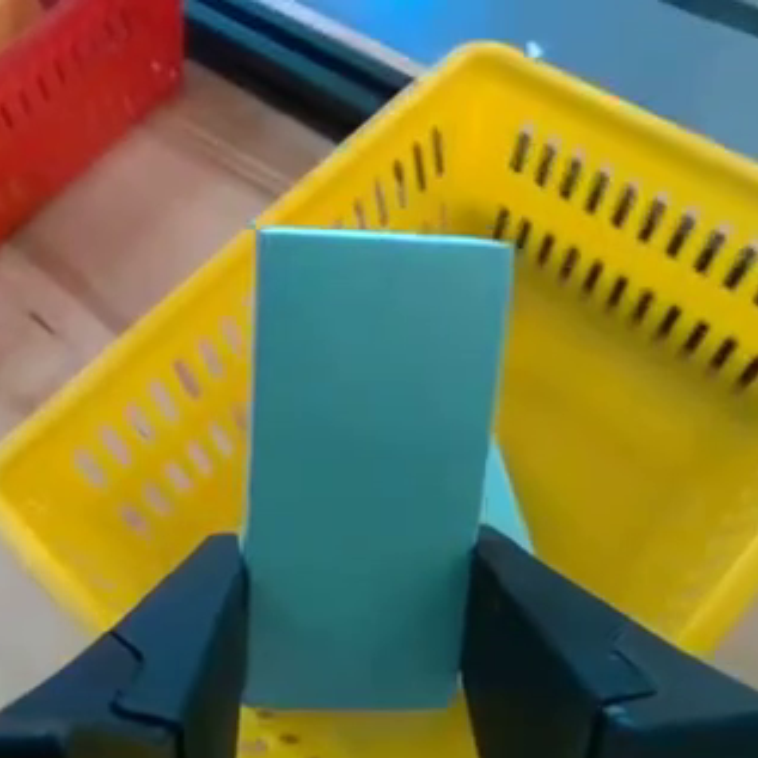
the teal bar at x=374, y=467 real width	28 mm
real length of the teal bar at x=374, y=467	58 mm
the yellow bin at x=735, y=381 or the teal bar at x=374, y=467 farther away	the yellow bin
